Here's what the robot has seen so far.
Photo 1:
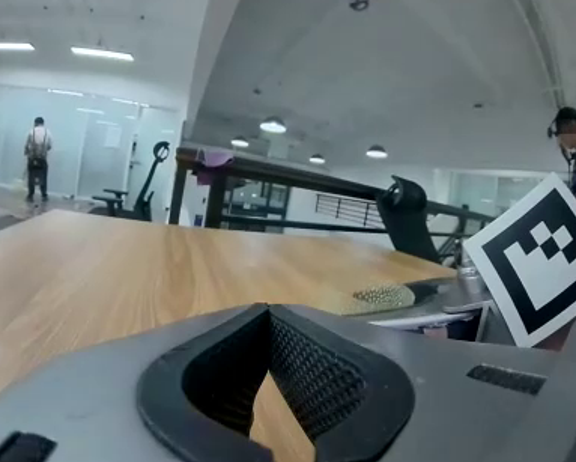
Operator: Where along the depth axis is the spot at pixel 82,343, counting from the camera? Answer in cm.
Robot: approx. 16 cm
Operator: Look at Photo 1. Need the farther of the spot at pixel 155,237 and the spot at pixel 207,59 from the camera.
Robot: the spot at pixel 207,59
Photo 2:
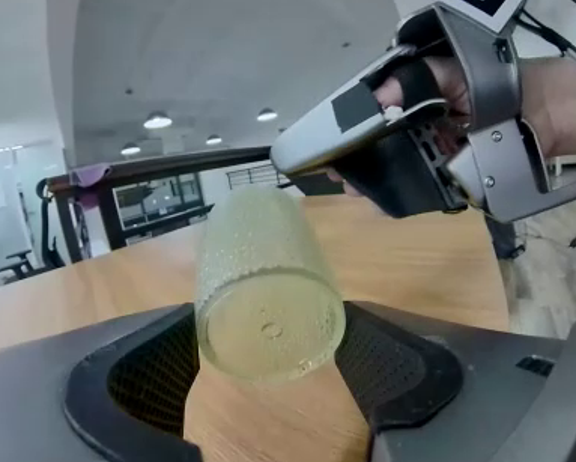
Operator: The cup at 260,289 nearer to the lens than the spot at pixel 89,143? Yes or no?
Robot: yes
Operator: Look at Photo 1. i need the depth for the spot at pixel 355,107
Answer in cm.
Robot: approx. 434 cm
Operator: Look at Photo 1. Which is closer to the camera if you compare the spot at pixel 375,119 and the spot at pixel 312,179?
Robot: the spot at pixel 312,179
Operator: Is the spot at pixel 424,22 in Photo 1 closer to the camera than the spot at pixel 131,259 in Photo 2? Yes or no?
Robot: no
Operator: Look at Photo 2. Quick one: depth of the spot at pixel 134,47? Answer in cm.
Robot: approx. 222 cm
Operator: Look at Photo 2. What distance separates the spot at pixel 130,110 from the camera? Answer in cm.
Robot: approx. 378 cm
